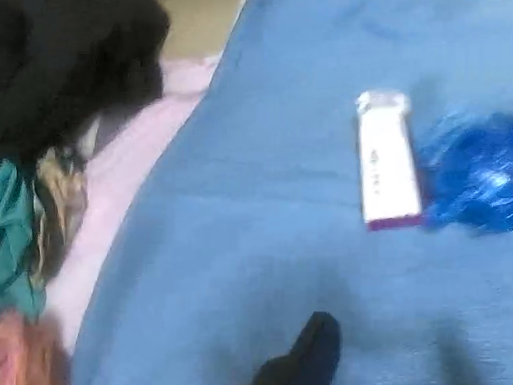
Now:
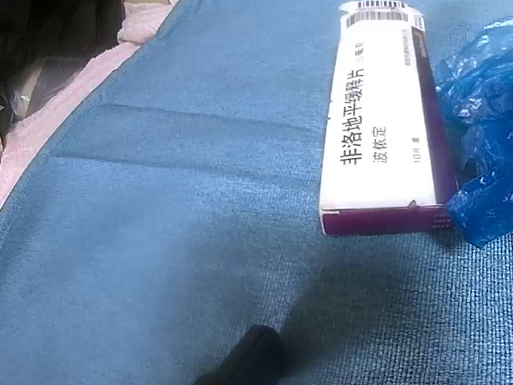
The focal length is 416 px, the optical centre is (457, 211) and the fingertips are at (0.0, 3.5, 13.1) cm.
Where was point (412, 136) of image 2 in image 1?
[405, 180]
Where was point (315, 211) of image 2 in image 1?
[363, 220]
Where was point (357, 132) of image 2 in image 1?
[379, 179]
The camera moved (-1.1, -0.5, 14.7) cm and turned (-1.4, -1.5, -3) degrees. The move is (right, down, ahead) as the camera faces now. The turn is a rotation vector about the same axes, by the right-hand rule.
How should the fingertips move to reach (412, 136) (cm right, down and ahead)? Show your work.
In image 1: (405, 180)
Lens distortion: small
With the camera's turn undone = (405, 180) rotated by (1.4, 1.5, 3) degrees = (418, 167)
Parallax in y = 167 - 136 = 31 px
Pixels from centre = 167 - 211 = -44 px
Depth = (focal length * move down - pixels from centre * move ahead) / parallax = (416 * (-0.5) - (-44) * 14.7) / 31 = (-208 - (-646.8)) / 31 = 438.8 / 31 = 14.2 cm
Right of the camera = (x - centre x) * depth / focal length = (412 - 457) * 14.2 / 416 = -1.5 cm
Down from the camera = (y - centre y) * depth / focal length = (136 - 211) * 14.2 / 416 = -2.6 cm
Offset = (right, down, depth) - fingertips = (-1.5, -2.6, 14.2) - (0.0, 3.5, 13.1) = (-1.5, -6.1, 1.1) cm
Between the fingers? no
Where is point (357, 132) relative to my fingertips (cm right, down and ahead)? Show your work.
In image 1: (379, 179)
Lens distortion: small
With the camera's turn undone = (379, 179) rotated by (1.4, 1.5, 3) degrees = (392, 165)
Parallax in x = 392 - 357 = 35 px
Pixels from centre = 392 - 457 = -65 px
Depth = (focal length * move right - pixels from centre * move ahead) / parallax = (416 * (-1.1) - (-65) * 14.7) / 35 = (-457.6 - (-955.5)) / 35 = 497.9 / 35 = 14.2 cm
Right of the camera = (x - centre x) * depth / focal length = (357 - 457) * 14.2 / 416 = -3.4 cm
Down from the camera = (y - centre y) * depth / focal length = (132 - 211) * 14.2 / 416 = -2.7 cm
Offset = (right, down, depth) - fingertips = (-3.4, -2.7, 14.2) - (0.0, 3.5, 13.1) = (-3.4, -6.2, 1.1) cm
Between the fingers? no
